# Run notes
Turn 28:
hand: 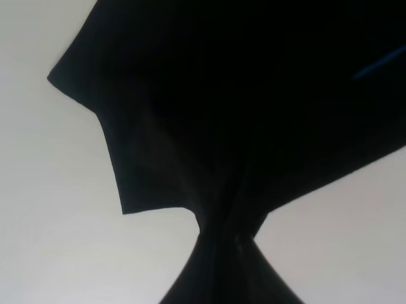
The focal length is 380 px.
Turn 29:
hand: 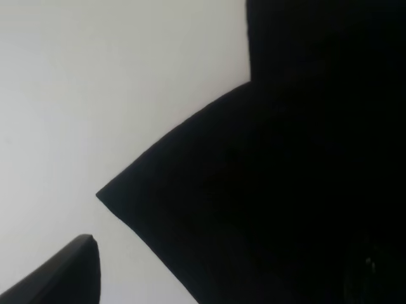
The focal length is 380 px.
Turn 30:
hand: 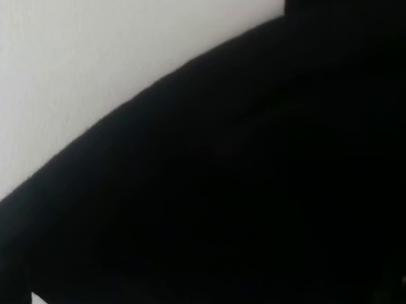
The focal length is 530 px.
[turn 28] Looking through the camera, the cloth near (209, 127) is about 0.287 m away.
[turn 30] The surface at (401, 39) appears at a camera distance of 0.118 m.
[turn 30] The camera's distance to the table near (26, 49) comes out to 0.115 m.
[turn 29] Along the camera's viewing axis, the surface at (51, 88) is 0.177 m out.
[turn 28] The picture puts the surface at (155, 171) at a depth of 0.297 m.
